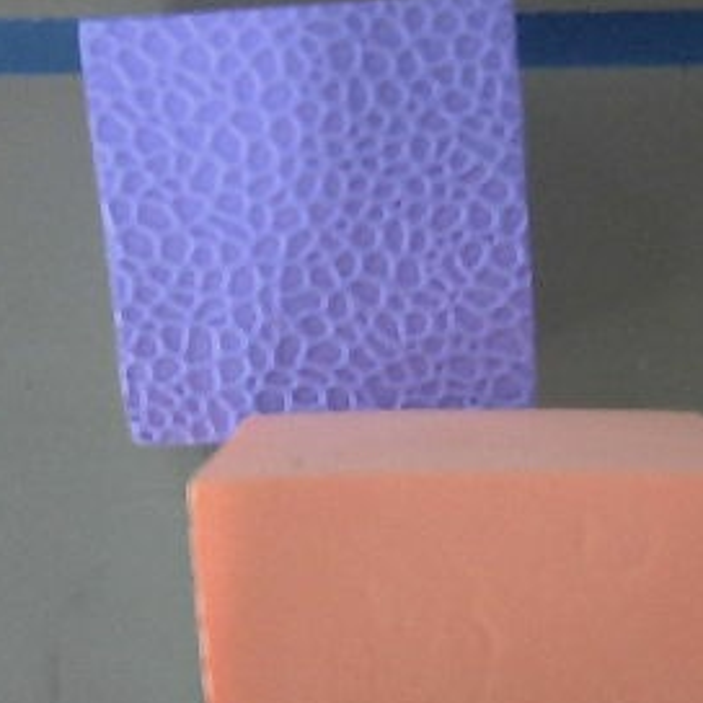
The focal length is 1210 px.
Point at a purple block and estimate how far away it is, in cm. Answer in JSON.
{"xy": [314, 166], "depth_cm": 16.4}
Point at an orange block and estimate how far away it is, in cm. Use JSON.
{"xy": [515, 647], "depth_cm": 11.9}
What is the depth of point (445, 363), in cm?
17.0
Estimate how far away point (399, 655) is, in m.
0.12
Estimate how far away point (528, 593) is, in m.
0.12
